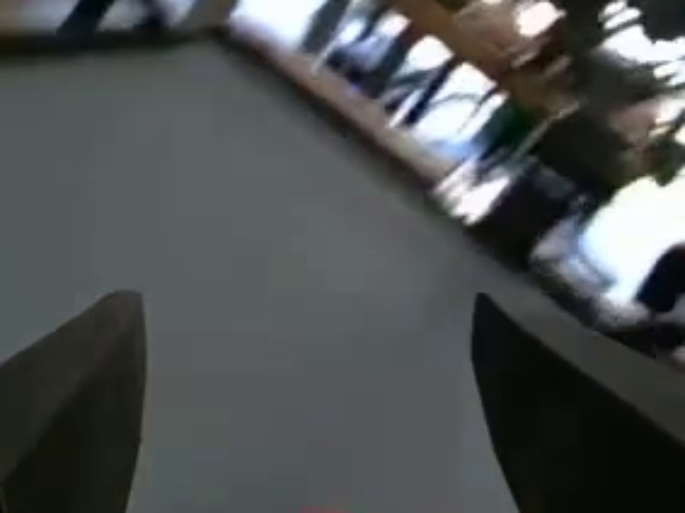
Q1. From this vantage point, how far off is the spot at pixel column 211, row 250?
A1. 594 mm.

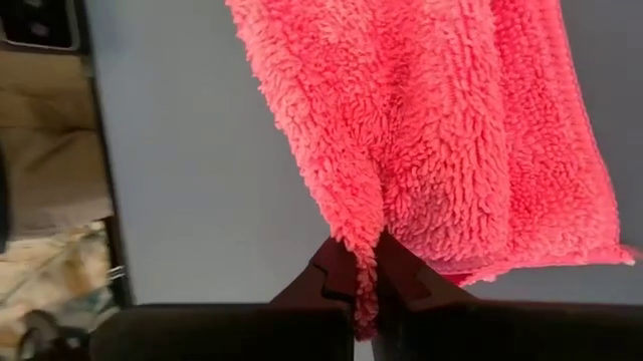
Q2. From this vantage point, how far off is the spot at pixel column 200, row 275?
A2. 245 mm.

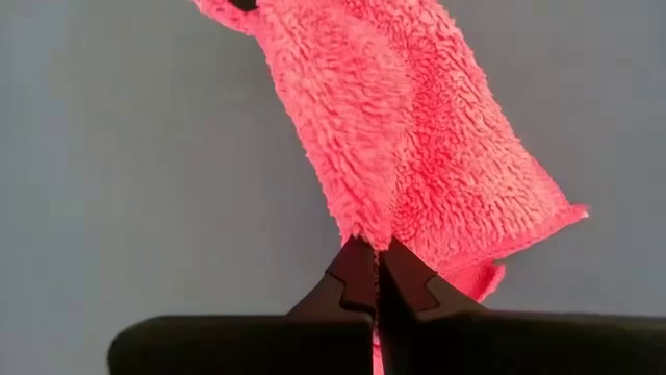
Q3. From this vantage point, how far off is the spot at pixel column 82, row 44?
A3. 226 mm.

